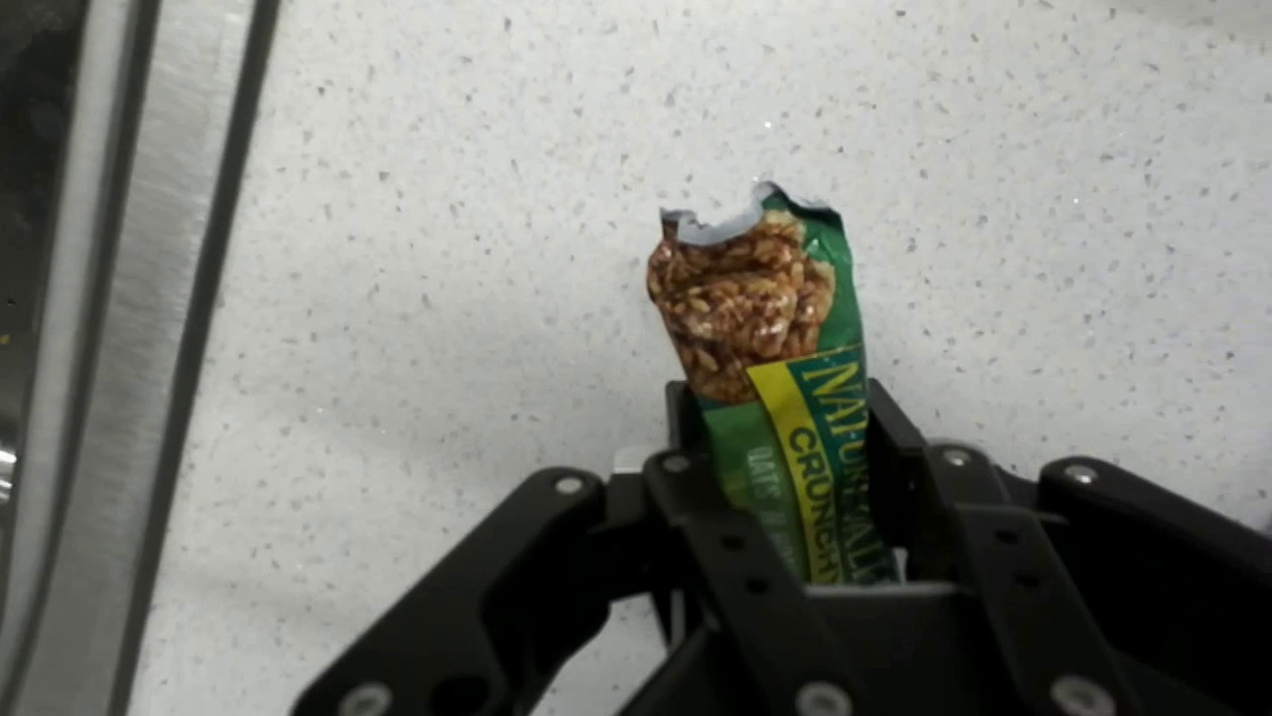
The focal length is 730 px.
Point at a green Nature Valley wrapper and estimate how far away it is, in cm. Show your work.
Pixel: (752, 294)
Edge pixels: (699, 401), (865, 376)
Size in the image = sqrt((865 - 699)**2 + (401 - 376)**2) = 168 px
Actual size ~ 3.4 cm
Depth = focal length * actual size / size in the image = 730 * 3.4 / 168 = 14.8 cm
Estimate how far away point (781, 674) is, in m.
0.072
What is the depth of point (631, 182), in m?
0.205
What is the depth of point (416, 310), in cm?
21.6
